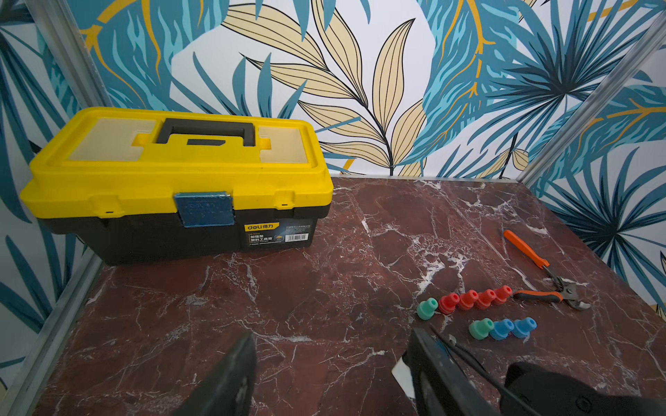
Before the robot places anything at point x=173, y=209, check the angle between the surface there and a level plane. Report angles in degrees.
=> 88 deg
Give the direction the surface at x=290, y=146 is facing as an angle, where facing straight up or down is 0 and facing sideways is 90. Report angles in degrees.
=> 0 deg
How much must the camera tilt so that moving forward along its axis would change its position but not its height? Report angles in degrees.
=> 44 deg
